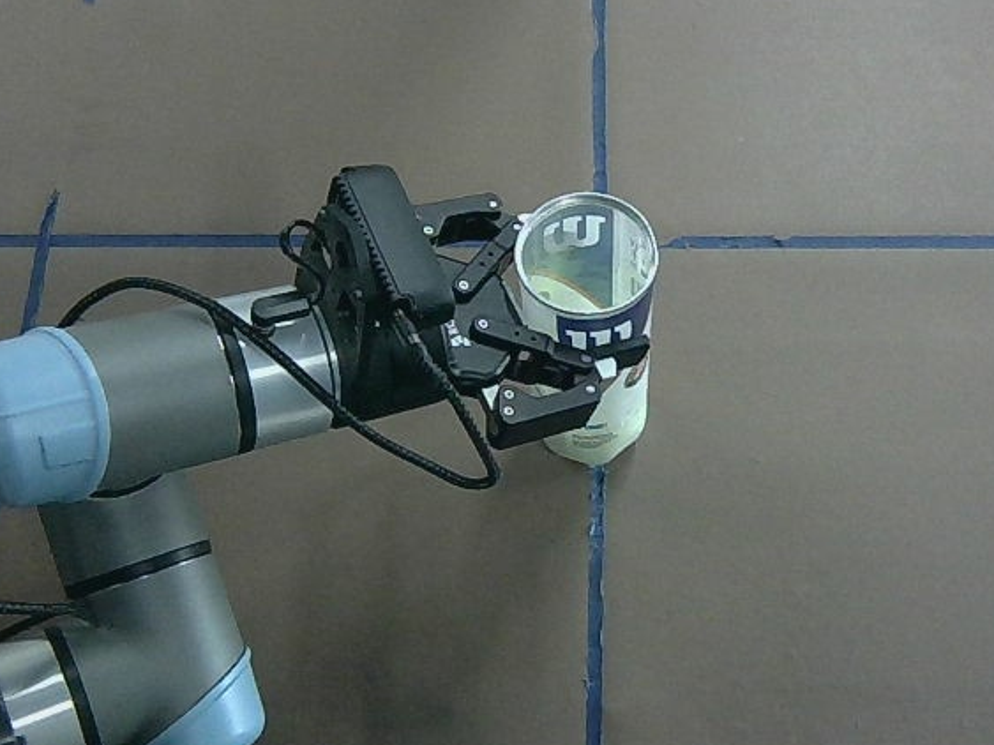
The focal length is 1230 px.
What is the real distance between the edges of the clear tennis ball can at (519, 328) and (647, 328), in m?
0.069
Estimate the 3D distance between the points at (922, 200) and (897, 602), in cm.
29.9
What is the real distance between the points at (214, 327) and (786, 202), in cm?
47.4
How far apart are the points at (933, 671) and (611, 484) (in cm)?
24.1
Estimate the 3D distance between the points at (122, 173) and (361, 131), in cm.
17.7
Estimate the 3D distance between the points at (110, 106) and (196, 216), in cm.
12.2
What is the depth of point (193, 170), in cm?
91.3
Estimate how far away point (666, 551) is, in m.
0.820
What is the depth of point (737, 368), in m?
0.863
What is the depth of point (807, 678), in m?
0.790
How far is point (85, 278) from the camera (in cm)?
88.5
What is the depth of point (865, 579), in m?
0.815
